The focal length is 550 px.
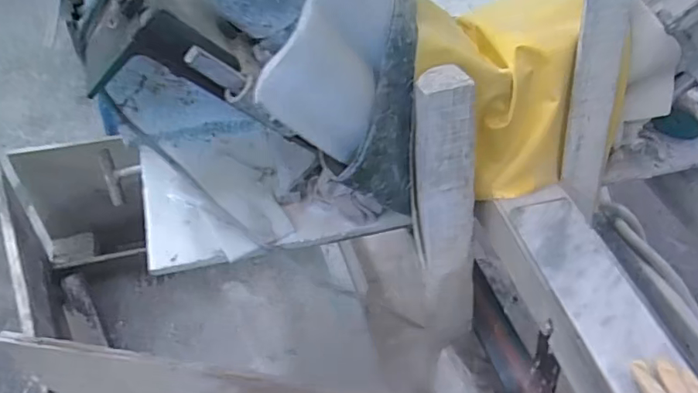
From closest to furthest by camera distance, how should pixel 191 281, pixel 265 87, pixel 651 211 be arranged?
1. pixel 265 87
2. pixel 191 281
3. pixel 651 211

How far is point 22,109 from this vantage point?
186.4cm

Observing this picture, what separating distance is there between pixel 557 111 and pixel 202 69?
0.46 m

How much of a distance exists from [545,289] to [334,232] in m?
0.29

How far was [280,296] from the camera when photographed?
1.45m

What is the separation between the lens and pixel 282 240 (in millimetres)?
763

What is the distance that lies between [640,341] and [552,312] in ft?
0.32

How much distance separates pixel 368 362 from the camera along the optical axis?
4.402 feet

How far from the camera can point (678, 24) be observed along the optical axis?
69.5 cm

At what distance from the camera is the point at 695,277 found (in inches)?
64.05

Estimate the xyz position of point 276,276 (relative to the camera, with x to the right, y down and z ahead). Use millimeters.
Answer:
(-192, 213, 1459)

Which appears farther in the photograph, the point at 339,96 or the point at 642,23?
the point at 642,23

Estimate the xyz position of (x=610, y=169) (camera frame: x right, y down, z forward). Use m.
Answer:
(0.426, -0.045, 0.881)

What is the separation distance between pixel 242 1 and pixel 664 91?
588mm

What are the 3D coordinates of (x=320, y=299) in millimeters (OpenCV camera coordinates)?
(-72, 263, 1409)

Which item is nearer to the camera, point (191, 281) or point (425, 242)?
point (425, 242)

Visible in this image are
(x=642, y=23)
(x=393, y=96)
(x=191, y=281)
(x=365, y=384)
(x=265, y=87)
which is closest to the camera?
(x=265, y=87)

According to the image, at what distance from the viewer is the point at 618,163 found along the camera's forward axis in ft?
2.90

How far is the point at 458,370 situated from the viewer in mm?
756

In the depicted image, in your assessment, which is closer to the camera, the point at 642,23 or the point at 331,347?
the point at 642,23

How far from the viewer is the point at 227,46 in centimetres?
60.3

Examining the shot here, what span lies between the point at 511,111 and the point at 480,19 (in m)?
0.17

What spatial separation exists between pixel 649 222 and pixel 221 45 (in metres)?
1.62
